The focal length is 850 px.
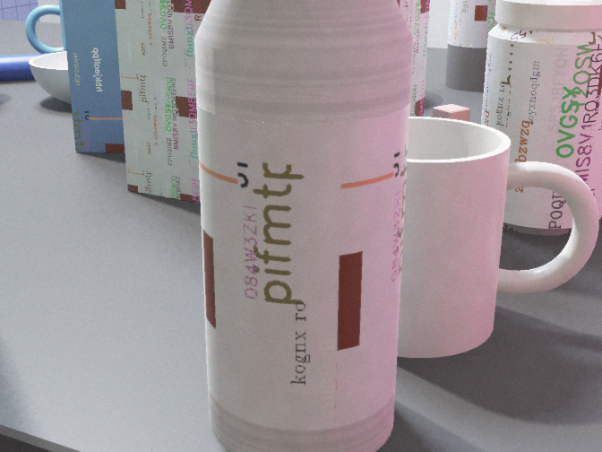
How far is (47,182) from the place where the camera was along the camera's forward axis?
53.7cm

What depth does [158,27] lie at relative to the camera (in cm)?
47.3

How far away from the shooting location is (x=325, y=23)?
221mm

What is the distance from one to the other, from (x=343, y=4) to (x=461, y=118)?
17.12 inches

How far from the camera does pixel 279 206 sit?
0.771ft

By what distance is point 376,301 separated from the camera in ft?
0.836

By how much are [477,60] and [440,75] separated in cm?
8.7

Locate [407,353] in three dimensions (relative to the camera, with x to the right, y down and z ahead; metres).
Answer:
(0.041, 0.049, 0.332)

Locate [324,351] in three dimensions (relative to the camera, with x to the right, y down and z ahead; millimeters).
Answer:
(7, 37, 251)

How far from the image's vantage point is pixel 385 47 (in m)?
0.228

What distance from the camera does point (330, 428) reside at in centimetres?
26.1

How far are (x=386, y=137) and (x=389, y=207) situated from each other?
0.071 ft

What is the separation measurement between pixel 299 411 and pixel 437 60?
29.49 inches

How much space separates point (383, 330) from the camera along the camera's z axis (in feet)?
0.858

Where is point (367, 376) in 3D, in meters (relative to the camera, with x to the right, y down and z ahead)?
(0.020, 0.046, 0.261)

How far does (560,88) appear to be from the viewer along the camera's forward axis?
0.422 m
